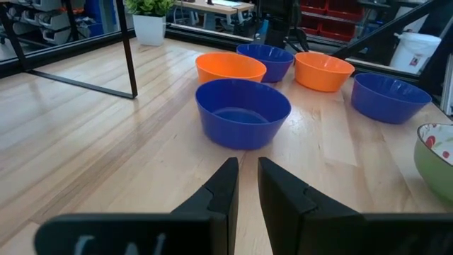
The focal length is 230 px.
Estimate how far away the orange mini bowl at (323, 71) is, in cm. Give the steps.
Real size ≈ 9.9 cm
Edge pixels: (295, 64), (345, 80)
Size in the image = √((345 − 295)² + (80 − 64)²) = 52 px
Depth = focal length × real size / size in the image = 230 × 9.9 / 52 = 43.8 cm
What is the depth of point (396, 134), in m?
0.356
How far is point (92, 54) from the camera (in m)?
0.472
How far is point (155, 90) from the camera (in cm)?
37.7
